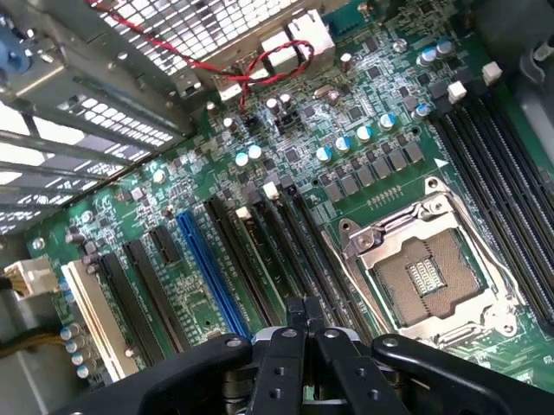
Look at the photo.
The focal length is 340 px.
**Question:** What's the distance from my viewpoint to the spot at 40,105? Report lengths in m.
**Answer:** 0.122 metres

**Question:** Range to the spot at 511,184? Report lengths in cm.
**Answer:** 18.9 centimetres

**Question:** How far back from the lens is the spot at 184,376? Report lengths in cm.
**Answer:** 8.5 centimetres

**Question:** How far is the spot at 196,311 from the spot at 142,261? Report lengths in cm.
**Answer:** 4.7 centimetres

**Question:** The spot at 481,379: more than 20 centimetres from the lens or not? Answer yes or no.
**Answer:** no

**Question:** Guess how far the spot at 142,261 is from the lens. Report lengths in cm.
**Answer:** 21.6 centimetres

